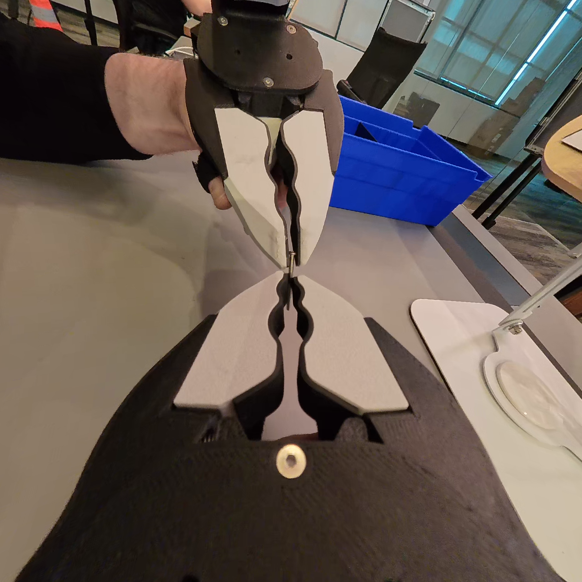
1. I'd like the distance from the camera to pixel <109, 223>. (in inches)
9.2 inches.
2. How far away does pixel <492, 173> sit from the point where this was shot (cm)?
422.9 centimeters.
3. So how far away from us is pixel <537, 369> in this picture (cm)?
26.7 centimeters.
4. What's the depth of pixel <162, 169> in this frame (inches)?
12.3 inches.
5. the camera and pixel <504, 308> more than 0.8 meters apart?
Nope.
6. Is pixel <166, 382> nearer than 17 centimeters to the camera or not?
Yep.
